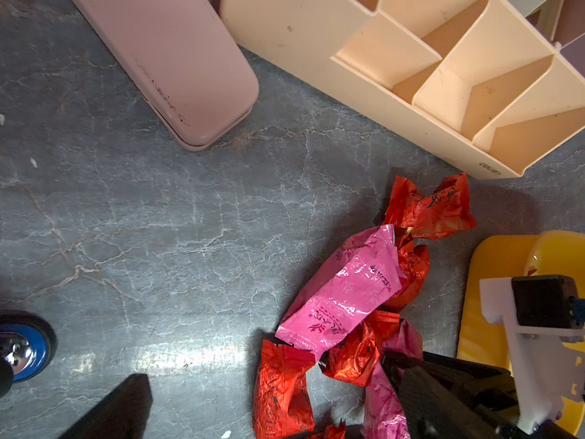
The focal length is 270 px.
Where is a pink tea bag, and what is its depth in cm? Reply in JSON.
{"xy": [354, 282], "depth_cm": 21.6}
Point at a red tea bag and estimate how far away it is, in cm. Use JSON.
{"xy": [283, 415], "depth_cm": 21.7}
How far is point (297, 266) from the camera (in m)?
0.249
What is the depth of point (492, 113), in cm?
23.8
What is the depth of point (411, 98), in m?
0.220
